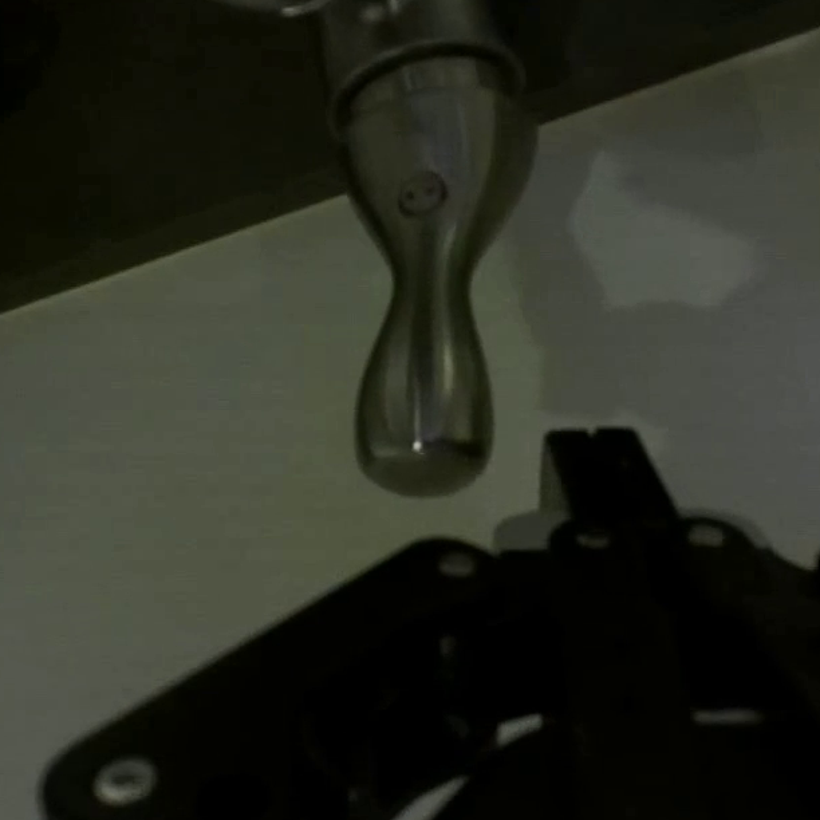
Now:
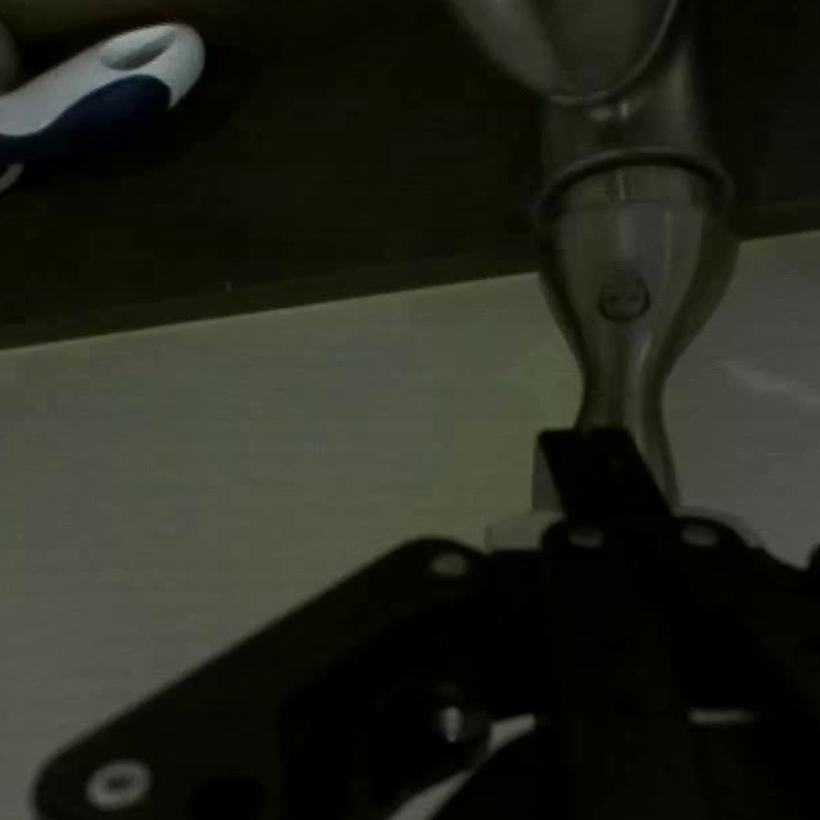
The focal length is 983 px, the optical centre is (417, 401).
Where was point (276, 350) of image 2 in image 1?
[135, 311]
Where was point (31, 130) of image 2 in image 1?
out of view
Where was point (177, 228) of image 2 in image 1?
[7, 205]
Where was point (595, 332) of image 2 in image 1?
[398, 230]
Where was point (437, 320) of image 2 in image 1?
[289, 251]
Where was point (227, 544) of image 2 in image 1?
[125, 515]
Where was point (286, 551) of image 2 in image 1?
[184, 509]
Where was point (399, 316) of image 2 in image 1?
[251, 254]
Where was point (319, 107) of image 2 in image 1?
[126, 52]
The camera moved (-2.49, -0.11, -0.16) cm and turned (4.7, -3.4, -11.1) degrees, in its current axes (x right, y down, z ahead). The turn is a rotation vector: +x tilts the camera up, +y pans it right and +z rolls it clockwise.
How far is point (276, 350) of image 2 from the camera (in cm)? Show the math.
Same point in image 1: (135, 311)
Lens distortion: small
Without the rotation = (135, 311) rotated by (-4.7, 3.4, 11.1) degrees = (213, 346)
Parallax in x = 213 − 276 = -63 px
Pixels from centre = 213 − 417 = -204 px
Depth = (focal length × move right − pixels from centre × move ahead) / parallax = (983 × (-2.49) − (-204) × (-0.16)) / (-63) = (-2447.67 − 32.64) / (-63) = -2480.31 / (-63) = 39.4 cm
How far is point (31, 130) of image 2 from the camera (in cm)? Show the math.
Same point in image 1: out of view, so can't triangulate
Depth ≈ 35.4 cm
